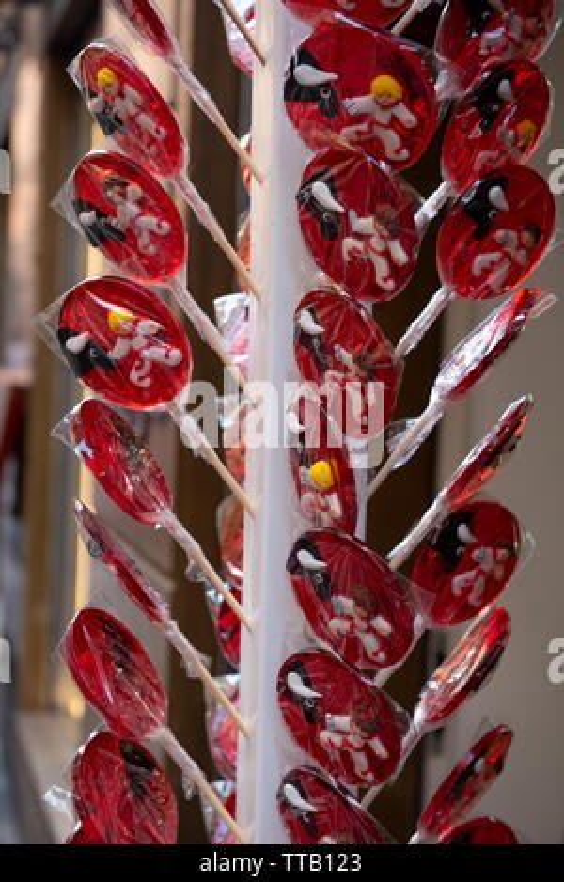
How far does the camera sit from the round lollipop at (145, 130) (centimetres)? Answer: Roughly 74.9 cm.
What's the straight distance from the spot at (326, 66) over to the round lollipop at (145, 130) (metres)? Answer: Looks like 0.087 m.
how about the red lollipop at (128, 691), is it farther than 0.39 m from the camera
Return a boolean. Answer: true
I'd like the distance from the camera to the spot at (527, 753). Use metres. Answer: Depth: 0.942 m.
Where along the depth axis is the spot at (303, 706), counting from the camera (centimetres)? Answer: About 74.0 cm from the camera.
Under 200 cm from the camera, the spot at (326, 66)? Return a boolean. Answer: true
